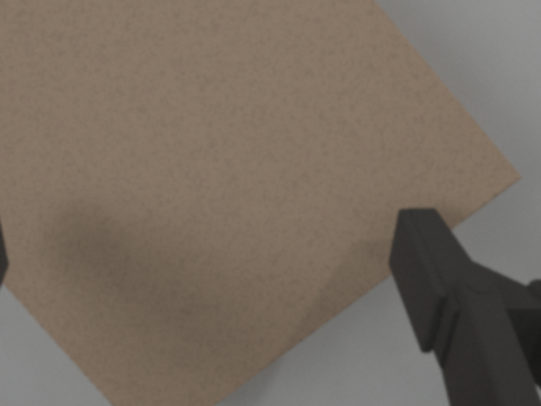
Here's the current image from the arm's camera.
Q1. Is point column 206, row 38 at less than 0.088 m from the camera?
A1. No

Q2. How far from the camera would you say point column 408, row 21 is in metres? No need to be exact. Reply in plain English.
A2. Seen from the camera, point column 408, row 21 lies at a depth of 0.18 m.

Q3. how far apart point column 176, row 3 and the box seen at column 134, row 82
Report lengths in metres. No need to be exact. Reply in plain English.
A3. The straight-line distance between point column 176, row 3 and the box seen at column 134, row 82 is 0.02 m.

